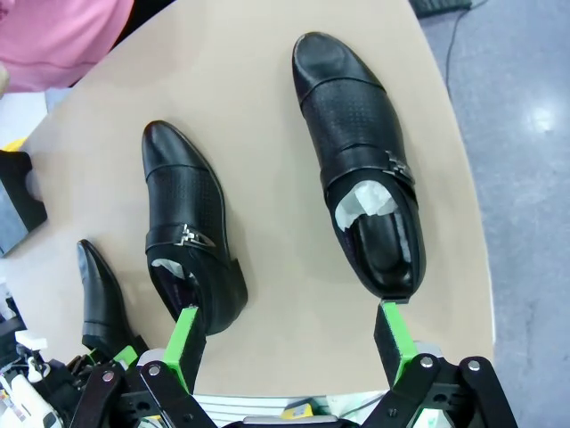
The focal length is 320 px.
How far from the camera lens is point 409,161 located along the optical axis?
1.042 ft

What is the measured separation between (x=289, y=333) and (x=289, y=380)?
0.286 ft

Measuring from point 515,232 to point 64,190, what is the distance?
4.642 ft

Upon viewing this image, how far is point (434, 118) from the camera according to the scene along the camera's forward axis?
29.7cm

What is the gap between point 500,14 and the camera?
859mm

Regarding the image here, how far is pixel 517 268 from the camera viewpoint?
105.4 cm

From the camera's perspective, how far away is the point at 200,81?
1.222 ft

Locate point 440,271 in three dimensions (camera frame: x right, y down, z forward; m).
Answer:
(0.174, 0.057, 0.332)

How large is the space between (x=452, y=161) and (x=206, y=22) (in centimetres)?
33.8

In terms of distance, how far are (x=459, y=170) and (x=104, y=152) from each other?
0.499 meters

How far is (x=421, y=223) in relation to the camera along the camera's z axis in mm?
328

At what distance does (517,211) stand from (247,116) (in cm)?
114.2

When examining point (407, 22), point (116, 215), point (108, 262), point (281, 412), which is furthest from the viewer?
point (281, 412)

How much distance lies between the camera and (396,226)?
292mm

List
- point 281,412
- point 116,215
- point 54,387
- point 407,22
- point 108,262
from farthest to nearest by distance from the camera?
point 281,412 → point 108,262 → point 116,215 → point 54,387 → point 407,22

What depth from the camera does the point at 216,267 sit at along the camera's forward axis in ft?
1.191

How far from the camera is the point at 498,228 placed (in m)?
1.059

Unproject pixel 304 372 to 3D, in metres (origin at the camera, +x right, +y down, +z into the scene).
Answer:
(0.027, 0.216, 0.428)

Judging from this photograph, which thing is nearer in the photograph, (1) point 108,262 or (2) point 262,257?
(2) point 262,257

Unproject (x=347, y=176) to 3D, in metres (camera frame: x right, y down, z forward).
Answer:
(0.049, -0.035, 0.252)

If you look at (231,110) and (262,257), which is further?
(262,257)

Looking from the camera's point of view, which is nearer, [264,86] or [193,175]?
[264,86]

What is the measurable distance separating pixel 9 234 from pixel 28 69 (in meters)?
0.364
